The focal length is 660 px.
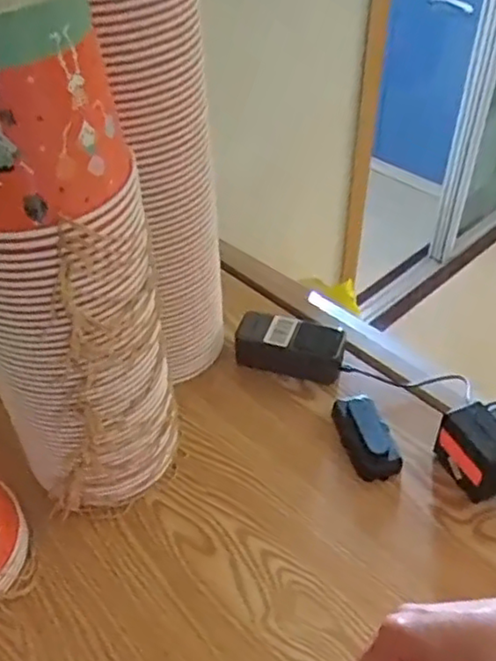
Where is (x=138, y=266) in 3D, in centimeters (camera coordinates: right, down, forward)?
(-9.0, -5.1, 54.8)

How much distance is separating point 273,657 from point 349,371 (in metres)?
0.348

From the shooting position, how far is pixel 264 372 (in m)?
0.827

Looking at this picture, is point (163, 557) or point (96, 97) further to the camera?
point (163, 557)

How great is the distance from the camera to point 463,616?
39.5 centimetres

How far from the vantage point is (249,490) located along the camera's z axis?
0.700m

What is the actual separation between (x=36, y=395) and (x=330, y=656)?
13.75 inches

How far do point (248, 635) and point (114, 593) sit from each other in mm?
133

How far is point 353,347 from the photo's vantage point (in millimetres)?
861

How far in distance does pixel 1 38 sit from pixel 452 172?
7.675ft

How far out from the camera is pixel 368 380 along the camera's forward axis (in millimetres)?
796

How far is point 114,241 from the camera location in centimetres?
49.9

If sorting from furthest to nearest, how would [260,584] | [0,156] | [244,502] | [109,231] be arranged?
[244,502] > [260,584] > [109,231] > [0,156]

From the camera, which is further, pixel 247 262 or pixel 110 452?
pixel 247 262

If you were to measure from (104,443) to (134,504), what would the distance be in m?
0.099

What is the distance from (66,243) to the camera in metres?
0.471

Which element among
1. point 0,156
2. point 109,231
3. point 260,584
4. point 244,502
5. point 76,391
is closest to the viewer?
point 0,156

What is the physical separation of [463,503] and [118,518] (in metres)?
0.360

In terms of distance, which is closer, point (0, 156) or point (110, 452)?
point (0, 156)

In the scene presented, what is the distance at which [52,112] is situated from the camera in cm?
42.9

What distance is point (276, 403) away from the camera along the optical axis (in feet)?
2.593

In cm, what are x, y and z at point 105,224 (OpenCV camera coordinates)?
(-10.3, -7.6, 48.7)

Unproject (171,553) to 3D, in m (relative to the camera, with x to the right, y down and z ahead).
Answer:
(-0.076, 0.222, 0.641)
